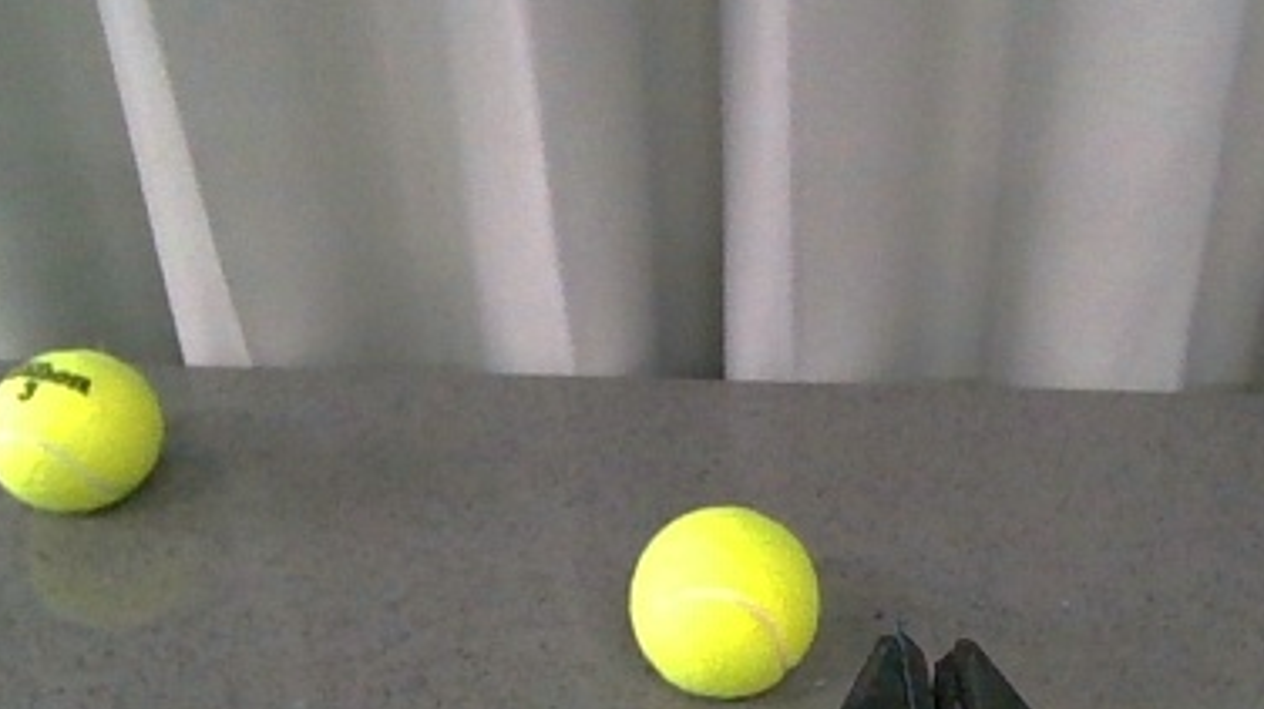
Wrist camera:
Question: Tell me if the fuzzy yellow ball @ (724, 586) would slide into a 30 millimeters opening without touching the sides.
(A) No
(B) Yes
Answer: A

